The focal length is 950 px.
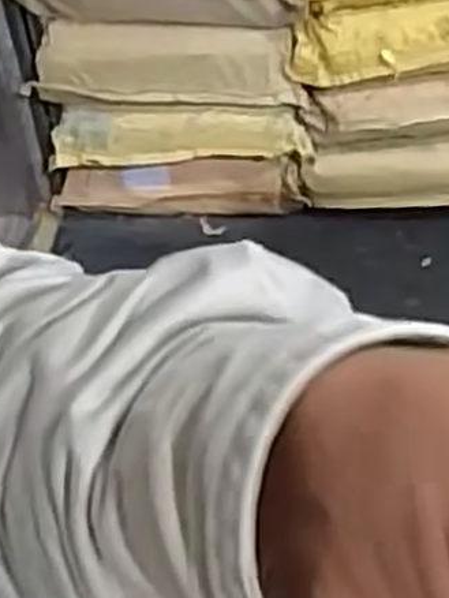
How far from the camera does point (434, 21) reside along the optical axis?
137.1 centimetres

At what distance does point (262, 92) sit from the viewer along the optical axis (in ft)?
4.759

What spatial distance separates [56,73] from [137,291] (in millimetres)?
1283

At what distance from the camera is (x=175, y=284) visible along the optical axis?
215 millimetres

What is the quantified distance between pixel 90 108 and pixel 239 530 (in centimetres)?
138.5

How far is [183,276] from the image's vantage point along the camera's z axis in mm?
215

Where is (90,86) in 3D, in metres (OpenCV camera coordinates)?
(-0.205, -0.325, 1.438)

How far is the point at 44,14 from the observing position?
4.661ft

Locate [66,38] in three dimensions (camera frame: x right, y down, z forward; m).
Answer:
(-0.239, -0.392, 1.411)

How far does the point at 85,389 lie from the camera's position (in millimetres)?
204

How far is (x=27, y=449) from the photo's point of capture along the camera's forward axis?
21.8 centimetres

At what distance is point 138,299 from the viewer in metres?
0.217

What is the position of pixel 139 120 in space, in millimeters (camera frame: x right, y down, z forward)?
(-133, -281, 1481)

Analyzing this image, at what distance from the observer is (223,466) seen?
14.9cm
